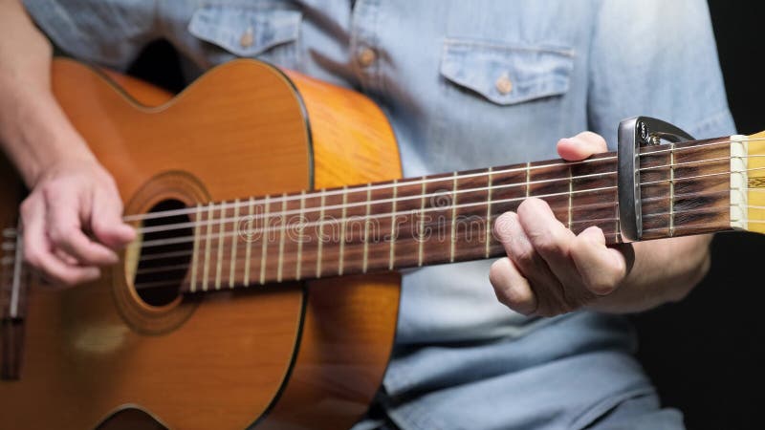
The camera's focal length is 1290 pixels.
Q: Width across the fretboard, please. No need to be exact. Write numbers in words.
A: fifty-two millimetres
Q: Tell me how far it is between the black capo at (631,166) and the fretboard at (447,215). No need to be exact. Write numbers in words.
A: one hundred thirty-seven millimetres
